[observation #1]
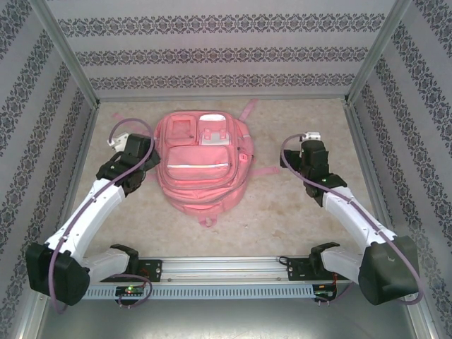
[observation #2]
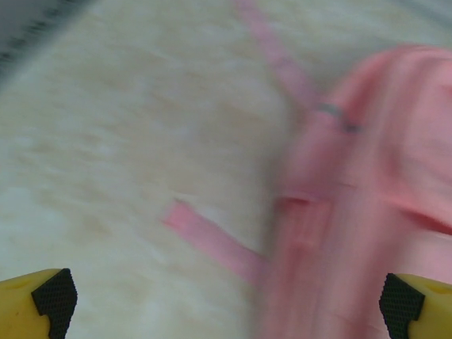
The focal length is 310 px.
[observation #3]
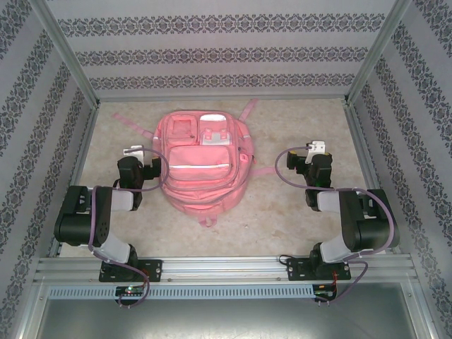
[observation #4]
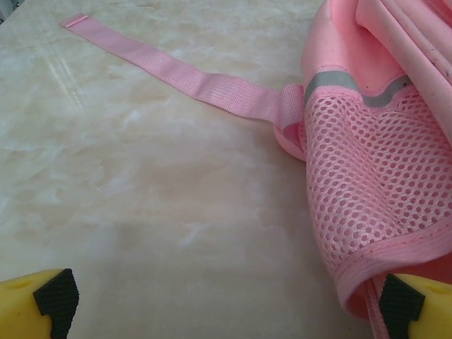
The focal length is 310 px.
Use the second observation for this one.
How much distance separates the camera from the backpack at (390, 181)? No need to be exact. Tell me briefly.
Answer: It's about 237 millimetres away.
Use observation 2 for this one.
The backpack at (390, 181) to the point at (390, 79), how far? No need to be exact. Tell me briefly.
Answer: I get 95 millimetres.
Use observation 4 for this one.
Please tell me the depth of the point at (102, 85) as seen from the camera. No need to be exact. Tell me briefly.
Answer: The depth is 253 millimetres.
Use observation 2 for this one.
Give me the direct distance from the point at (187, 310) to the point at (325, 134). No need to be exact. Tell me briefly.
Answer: Roughly 189 millimetres in a straight line.
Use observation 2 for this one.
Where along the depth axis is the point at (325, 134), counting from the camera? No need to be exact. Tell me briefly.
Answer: Approximately 271 millimetres.
